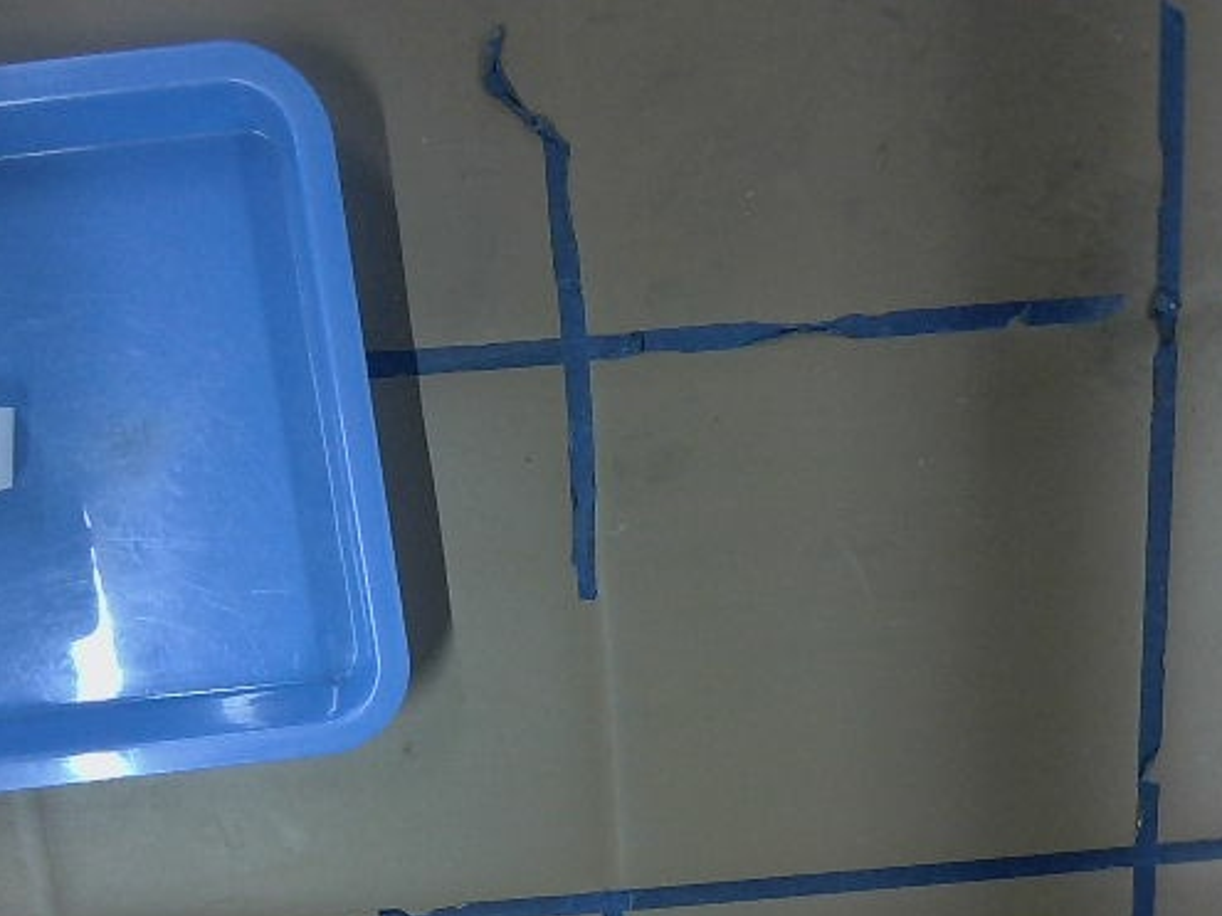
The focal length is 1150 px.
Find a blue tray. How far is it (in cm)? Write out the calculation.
Position in the image: (99, 245)
Edges: (22, 64), (103, 776)
Size in pixels = sqrt((103 - 22)^2 + (776 - 64)^2) = 717 px
Physical size: about 26.3 cm
Depth = focal length * physical size / size in pixels = 1150 * 26.3 / 717 = 42.2 cm
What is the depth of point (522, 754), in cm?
49.1
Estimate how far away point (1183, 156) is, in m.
0.446
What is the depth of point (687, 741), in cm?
49.3
